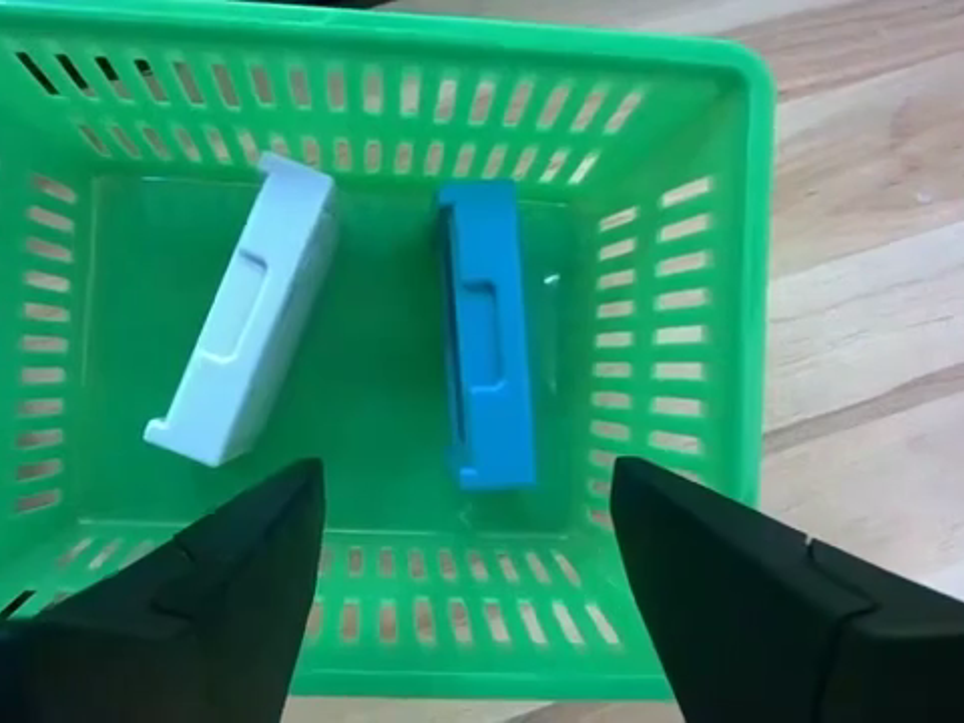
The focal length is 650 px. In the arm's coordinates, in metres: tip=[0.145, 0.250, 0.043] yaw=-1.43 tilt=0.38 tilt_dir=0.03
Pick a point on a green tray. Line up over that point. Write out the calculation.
Green tray: pixel (61, 123)
Where the gripper would land: (462, 468)
Gap right in the picture: about -0.083 m
Gap up in the picture: about 0.071 m
Picture right, in the arm's axes = (cos(yaw), sin(yaw)) = (cos(-1.43), sin(-1.43)) = (0.140, -0.990)
Picture up, in the arm's axes = (-sin(yaw), cos(yaw)) = (0.990, 0.140)
Move = gap right * picture right + gap up * picture up = -0.083 * (0.140, -0.990) + 0.071 * (0.990, 0.140) = (0.059, 0.092) m
Goal = tip + move = (0.145, 0.250) + (0.059, 0.092) = (0.204, 0.342) m
Distance to move = sqrt(0.059^2 + 0.092^2) = 0.109 m
Lined up to begin with (within 0.02 m)? 0.109 >= 0.02, so no
